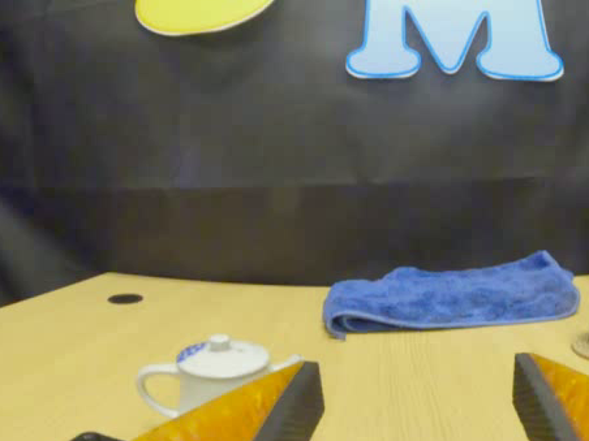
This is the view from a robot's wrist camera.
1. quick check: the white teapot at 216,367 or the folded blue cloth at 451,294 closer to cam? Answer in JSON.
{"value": "white teapot"}
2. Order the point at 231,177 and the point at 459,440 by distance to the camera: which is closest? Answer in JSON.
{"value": "point at 459,440"}
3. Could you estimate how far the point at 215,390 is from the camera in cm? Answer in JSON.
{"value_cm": 23.8}
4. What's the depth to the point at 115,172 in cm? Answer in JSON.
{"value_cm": 70.2}
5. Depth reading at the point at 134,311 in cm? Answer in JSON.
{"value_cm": 57.7}
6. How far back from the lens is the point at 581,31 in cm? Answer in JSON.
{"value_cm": 53.6}
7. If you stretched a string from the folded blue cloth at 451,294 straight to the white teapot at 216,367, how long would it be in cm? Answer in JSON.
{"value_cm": 35.9}
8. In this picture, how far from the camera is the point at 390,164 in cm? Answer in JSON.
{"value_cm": 62.7}
